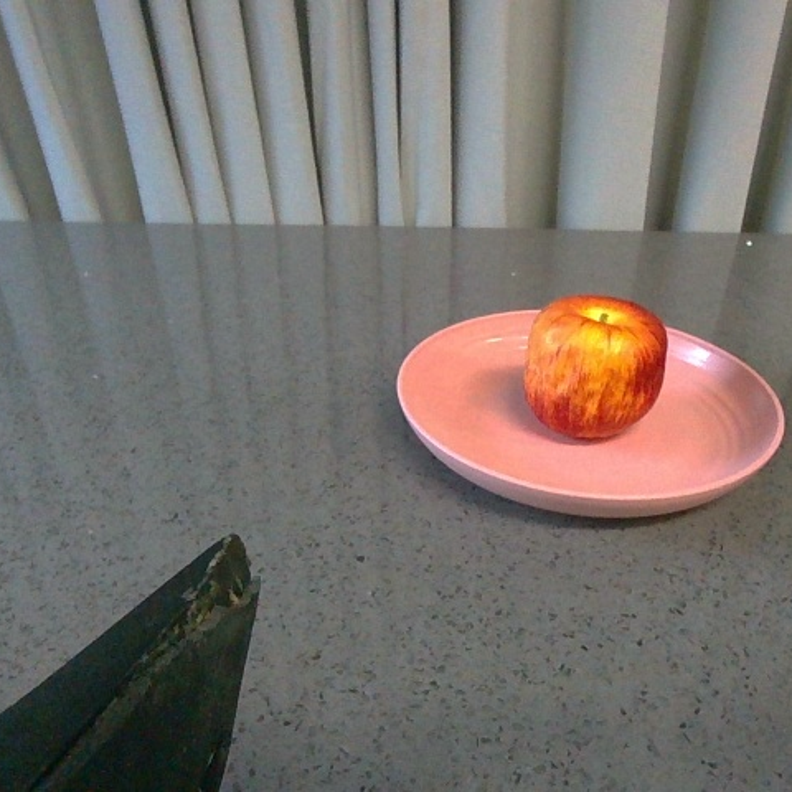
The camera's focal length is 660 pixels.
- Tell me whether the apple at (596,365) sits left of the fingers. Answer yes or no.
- No
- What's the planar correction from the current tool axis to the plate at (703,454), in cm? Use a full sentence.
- Move the gripper 11.4 centimeters to the right and 11.4 centimeters down.
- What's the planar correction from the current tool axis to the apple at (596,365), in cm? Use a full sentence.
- It's 5.5 centimeters to the right and 6.4 centimeters down in the gripper's frame.
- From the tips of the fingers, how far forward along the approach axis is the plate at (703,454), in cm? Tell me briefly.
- About 19.1 centimeters.
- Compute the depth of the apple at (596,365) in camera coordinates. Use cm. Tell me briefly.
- Maybe 29.7 centimeters.
